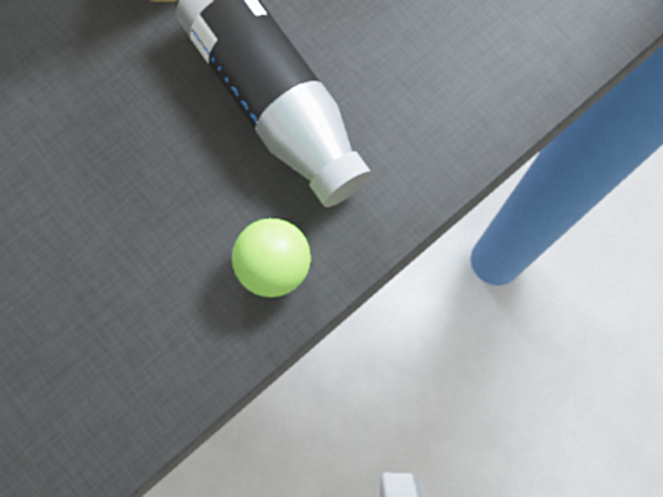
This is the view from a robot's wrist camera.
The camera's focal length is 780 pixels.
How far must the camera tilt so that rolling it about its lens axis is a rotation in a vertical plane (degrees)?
around 76°

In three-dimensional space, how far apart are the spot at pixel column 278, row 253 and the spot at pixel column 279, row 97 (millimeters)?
around 81 millimetres

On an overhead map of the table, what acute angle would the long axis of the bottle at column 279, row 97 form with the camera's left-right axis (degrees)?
around 56°

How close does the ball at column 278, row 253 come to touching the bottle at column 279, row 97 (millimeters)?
around 19 millimetres

